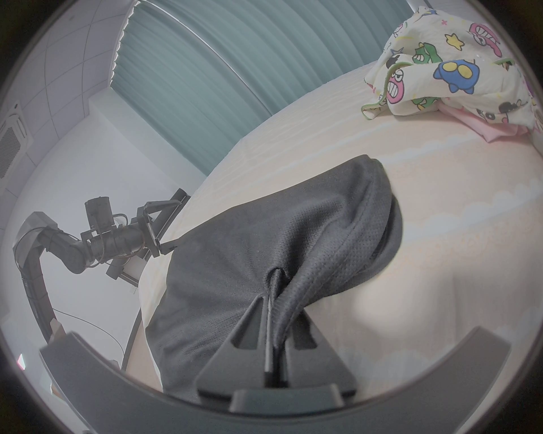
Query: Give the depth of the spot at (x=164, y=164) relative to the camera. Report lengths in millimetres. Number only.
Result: 1899
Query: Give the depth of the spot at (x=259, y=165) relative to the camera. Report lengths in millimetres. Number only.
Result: 343
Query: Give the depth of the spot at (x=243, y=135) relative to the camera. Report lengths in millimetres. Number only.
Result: 1639
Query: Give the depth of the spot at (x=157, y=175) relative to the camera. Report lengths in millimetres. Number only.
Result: 1960
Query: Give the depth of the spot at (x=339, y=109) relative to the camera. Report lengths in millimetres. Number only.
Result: 265
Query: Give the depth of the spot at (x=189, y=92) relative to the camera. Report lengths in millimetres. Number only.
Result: 1250
